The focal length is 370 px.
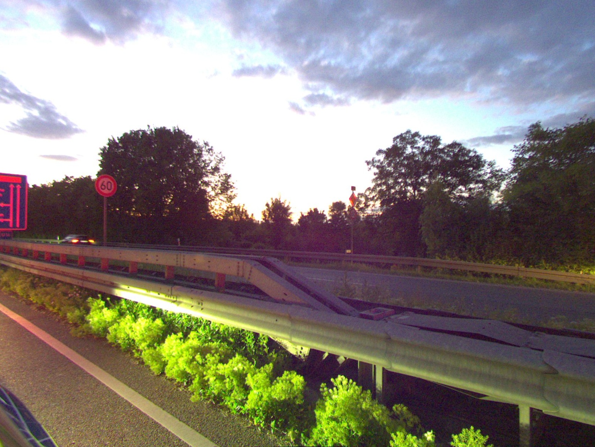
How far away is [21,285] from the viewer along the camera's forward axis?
8308 millimetres

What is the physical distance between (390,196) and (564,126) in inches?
681

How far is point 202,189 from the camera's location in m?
33.8

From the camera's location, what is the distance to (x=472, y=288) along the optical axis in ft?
37.8

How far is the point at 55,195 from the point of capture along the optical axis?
5711 cm

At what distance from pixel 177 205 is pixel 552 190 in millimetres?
28665

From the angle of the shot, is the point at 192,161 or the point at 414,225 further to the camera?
the point at 192,161

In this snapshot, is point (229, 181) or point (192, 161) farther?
point (229, 181)

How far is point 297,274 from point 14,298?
955 centimetres

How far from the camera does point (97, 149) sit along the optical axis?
39.4 metres

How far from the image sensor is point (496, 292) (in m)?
10.7

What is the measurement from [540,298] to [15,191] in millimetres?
27109

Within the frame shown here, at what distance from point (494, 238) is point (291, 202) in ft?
88.0

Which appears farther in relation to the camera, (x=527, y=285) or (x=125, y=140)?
(x=125, y=140)

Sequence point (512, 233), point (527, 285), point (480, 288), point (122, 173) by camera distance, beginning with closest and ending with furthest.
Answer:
point (480, 288) < point (527, 285) < point (512, 233) < point (122, 173)

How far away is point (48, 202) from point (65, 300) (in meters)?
64.5

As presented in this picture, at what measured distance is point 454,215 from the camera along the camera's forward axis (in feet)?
61.1

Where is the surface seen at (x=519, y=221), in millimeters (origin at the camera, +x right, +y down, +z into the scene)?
(10332, -88, 16970)

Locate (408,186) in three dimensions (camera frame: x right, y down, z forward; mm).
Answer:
(9888, -3260, 32829)

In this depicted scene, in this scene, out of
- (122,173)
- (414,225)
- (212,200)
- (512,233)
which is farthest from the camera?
(212,200)

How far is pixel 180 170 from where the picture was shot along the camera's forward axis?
37.8m

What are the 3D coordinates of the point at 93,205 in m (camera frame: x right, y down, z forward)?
(-23.88, -2.02, 44.14)

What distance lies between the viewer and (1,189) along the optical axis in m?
22.3
